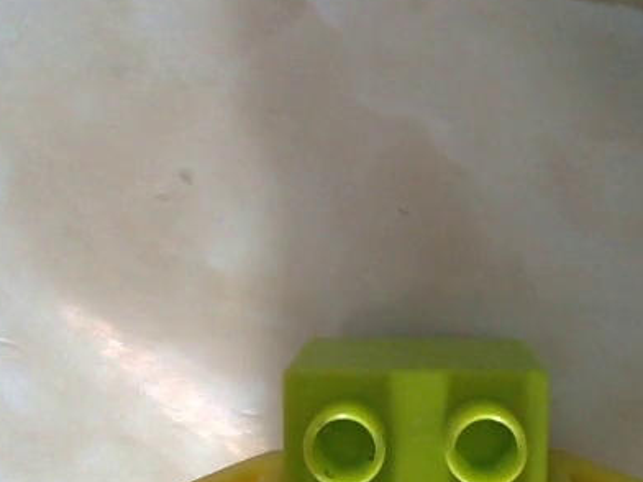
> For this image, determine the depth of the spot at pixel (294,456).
77 mm
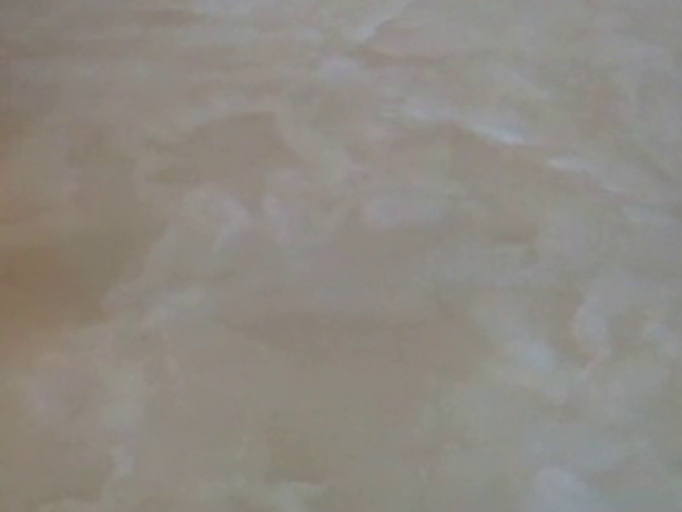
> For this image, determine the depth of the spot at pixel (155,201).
246 mm
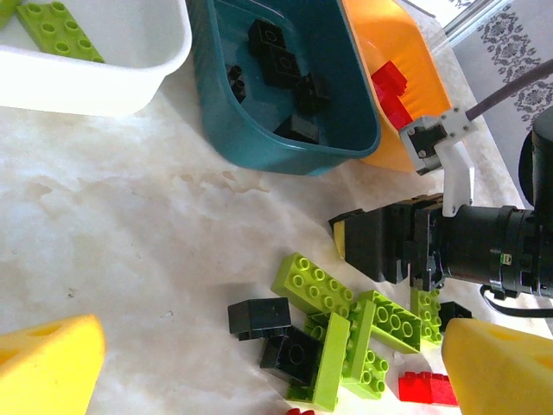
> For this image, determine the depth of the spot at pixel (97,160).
231 mm
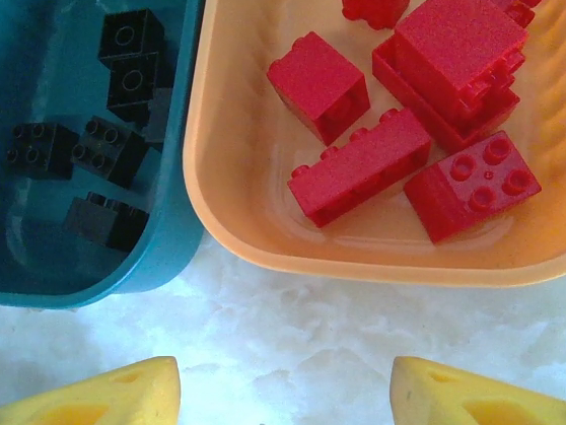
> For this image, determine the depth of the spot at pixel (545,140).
184 mm
